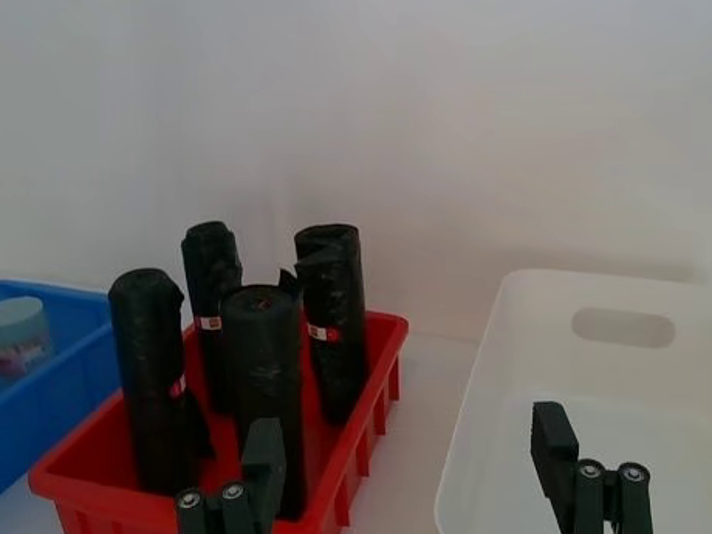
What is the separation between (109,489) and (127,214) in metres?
0.40

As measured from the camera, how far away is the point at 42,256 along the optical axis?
763 mm

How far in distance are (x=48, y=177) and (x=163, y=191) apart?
150 mm

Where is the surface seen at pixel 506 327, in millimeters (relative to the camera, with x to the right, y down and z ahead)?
(122, 48, 487)

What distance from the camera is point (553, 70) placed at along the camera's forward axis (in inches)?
19.05

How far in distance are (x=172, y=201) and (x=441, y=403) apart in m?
0.36

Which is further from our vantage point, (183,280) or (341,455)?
(183,280)

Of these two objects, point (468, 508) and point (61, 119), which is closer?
point (468, 508)

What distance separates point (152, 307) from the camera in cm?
37.2

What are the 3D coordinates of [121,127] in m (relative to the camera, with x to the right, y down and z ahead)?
(-0.246, -0.147, 0.648)

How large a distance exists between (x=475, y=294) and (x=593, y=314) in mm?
132

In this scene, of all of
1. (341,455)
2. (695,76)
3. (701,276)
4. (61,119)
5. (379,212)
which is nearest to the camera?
(341,455)

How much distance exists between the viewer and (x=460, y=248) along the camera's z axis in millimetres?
579

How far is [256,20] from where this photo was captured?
1.815ft

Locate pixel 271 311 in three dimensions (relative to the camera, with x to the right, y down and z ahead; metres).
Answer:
(-0.046, 0.025, 0.345)

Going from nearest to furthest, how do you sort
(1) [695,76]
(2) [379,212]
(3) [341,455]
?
(3) [341,455] → (1) [695,76] → (2) [379,212]

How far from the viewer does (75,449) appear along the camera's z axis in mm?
391

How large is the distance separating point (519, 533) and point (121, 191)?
530 millimetres

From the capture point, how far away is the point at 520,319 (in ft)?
1.63

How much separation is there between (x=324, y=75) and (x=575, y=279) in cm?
28.6

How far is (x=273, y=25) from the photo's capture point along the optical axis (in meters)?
0.55

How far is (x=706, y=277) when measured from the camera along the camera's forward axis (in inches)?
20.04

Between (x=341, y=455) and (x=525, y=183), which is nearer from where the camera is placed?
(x=341, y=455)
